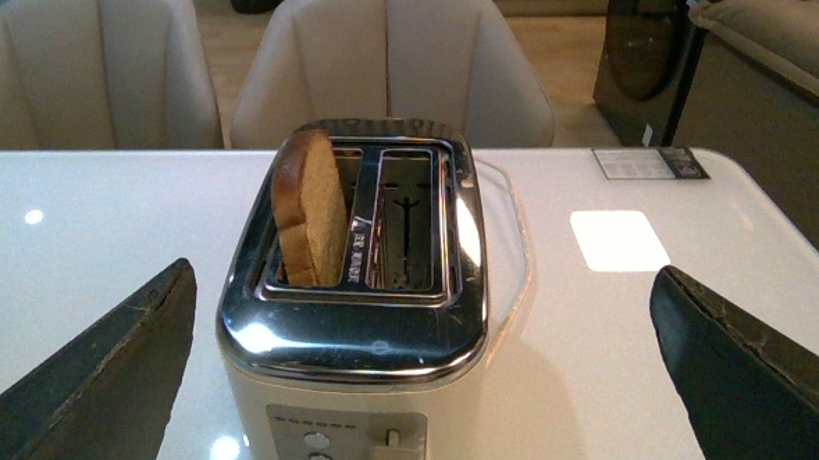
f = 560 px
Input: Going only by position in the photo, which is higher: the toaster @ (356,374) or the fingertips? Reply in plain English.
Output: The fingertips are higher in the photo.
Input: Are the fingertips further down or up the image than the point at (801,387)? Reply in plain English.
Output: In the image, the fingertips appear further up.
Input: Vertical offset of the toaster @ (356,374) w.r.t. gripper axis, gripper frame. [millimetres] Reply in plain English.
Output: Looks like 154 mm down.
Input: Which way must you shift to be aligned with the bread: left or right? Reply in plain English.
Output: Going by the photo, left.
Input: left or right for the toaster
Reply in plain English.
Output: Left!
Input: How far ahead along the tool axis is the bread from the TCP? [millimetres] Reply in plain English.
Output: 205 mm along the approach axis.
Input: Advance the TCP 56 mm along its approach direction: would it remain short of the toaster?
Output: Yes
